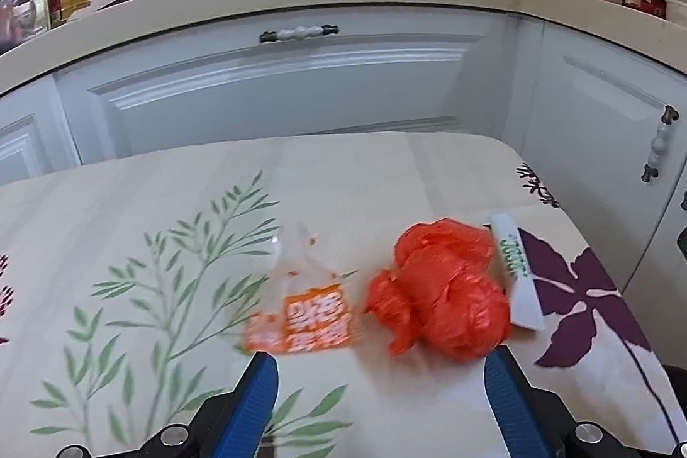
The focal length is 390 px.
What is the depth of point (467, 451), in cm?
14.7
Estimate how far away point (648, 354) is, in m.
0.179
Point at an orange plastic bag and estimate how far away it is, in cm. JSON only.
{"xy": [443, 299], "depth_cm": 16.0}
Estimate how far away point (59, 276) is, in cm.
21.6
